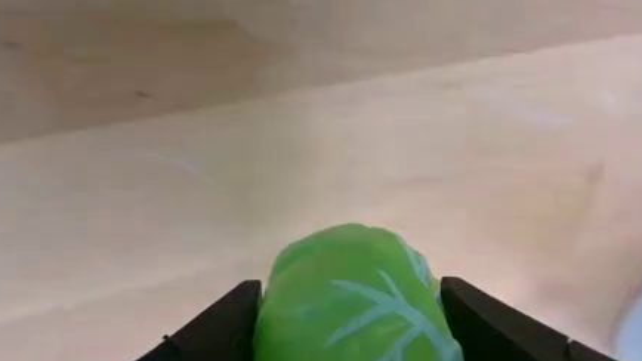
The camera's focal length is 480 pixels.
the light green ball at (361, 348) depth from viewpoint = 0.075 m
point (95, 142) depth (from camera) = 0.104 m
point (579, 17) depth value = 0.143 m
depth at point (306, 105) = 0.121 m
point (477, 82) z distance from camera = 0.139 m
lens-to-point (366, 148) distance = 0.135 m
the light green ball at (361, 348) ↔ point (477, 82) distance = 0.092 m
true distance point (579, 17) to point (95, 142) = 0.135 m
